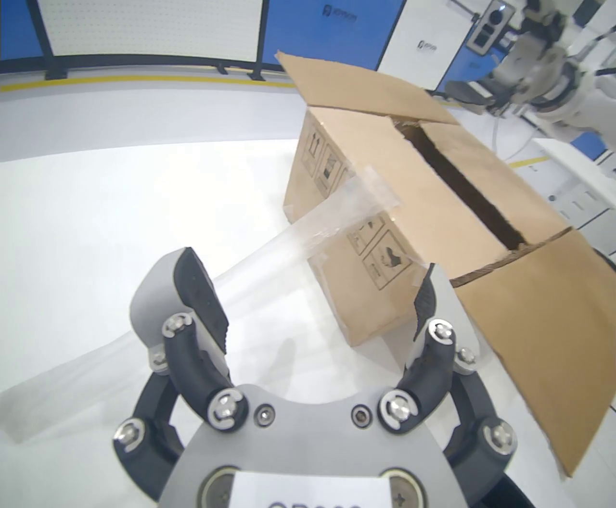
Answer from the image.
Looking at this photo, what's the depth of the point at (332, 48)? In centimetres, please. About 225.4cm.
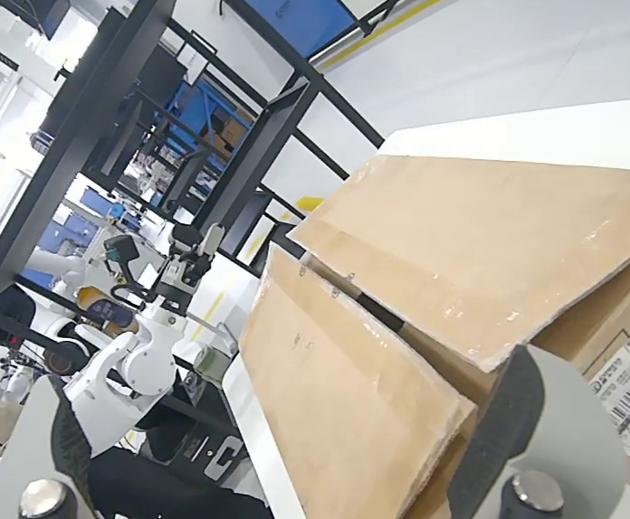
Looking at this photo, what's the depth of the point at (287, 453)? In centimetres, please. About 28.0cm.
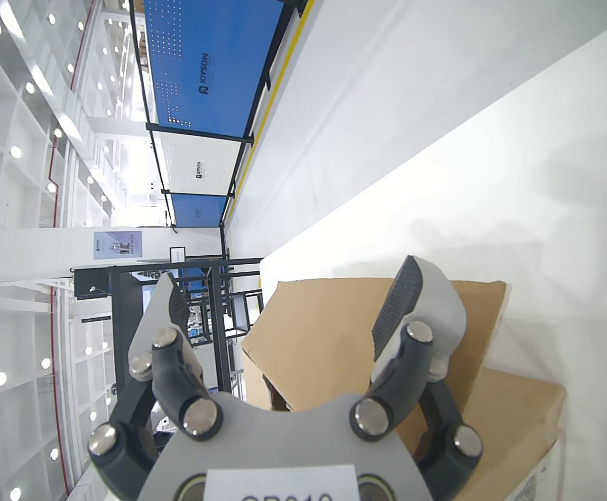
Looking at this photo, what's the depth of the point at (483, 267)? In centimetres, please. About 18.0cm.
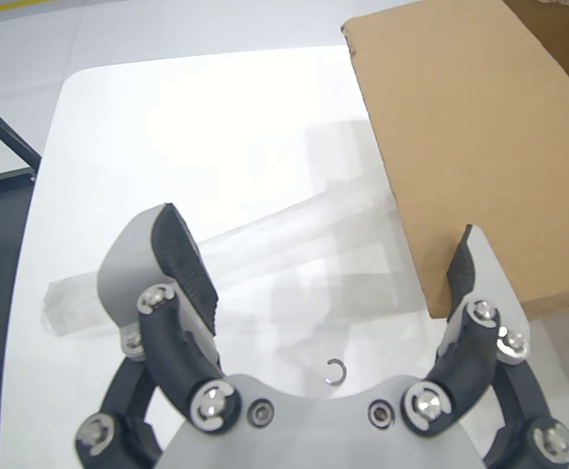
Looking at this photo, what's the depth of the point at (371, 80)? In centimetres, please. About 17.0cm.
